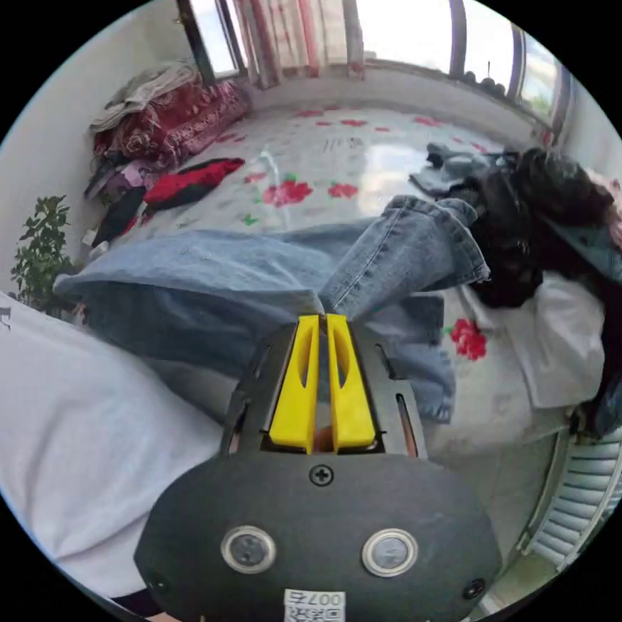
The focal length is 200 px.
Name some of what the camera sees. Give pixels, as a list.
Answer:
- hems (434,248)
- radiator (582,484)
- jeans (214,271)

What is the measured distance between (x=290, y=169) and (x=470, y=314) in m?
0.613

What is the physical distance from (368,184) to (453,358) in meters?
0.459

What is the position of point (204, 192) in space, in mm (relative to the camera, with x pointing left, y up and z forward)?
(346, 388, 539)

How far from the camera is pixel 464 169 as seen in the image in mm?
375

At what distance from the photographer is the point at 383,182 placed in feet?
1.498

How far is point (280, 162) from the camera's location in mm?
568

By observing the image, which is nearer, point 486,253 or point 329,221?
point 486,253

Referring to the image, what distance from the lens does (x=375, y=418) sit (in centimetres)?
6.1

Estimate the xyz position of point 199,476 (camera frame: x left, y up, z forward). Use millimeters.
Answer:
(32, -47, 40)

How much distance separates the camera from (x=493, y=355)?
0.242 m

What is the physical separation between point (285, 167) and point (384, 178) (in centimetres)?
31.0

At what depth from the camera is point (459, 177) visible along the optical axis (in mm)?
398

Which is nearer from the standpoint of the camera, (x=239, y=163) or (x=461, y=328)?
(x=461, y=328)

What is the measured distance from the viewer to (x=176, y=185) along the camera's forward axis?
1.798 feet

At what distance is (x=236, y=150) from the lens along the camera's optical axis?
70.5cm

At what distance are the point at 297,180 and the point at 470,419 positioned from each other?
0.658 meters

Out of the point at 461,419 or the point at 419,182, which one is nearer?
the point at 461,419
